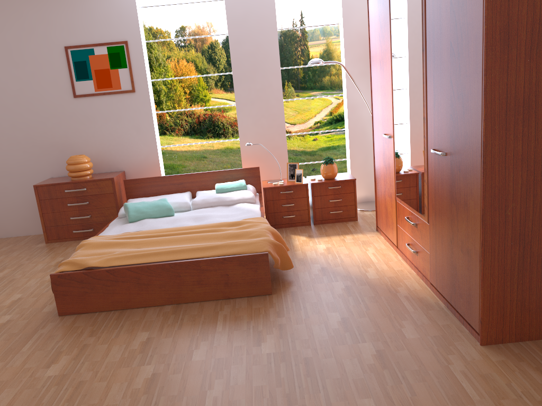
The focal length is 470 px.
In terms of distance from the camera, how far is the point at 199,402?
2100 mm

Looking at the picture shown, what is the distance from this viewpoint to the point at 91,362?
8.24 feet

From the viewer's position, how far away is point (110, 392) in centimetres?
224

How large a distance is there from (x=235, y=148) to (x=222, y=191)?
8.92 feet

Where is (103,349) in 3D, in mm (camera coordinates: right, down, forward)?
(-941, 825, 2636)

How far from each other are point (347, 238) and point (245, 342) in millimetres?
1832

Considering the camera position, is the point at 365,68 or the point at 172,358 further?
the point at 365,68

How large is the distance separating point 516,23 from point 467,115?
0.44 metres

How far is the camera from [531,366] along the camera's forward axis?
214 cm

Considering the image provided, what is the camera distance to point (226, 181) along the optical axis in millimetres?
4950

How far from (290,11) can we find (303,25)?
26 centimetres

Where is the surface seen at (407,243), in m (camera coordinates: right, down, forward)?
(0.98, 0.29, 3.38)

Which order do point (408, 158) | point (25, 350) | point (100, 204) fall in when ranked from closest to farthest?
point (25, 350)
point (408, 158)
point (100, 204)

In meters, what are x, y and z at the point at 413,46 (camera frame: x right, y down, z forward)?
(0.87, -0.96, 2.87)

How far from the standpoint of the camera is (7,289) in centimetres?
368

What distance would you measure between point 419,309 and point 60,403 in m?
1.97

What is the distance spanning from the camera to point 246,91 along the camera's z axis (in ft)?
16.4

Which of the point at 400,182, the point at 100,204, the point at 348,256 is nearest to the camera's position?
the point at 400,182

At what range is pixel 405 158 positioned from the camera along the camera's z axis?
3239 mm

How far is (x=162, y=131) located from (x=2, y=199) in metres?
2.51

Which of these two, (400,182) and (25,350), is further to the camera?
(400,182)

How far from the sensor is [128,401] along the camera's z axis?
2.16m

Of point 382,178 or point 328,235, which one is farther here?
point 328,235
